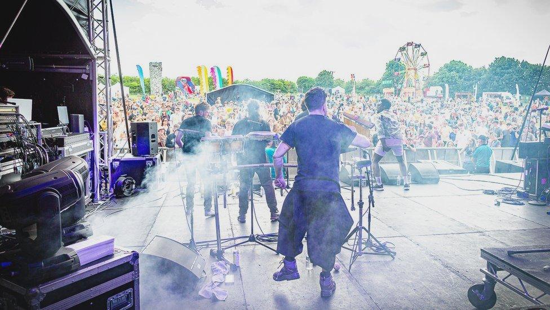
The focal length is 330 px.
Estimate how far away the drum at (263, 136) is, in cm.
371.3
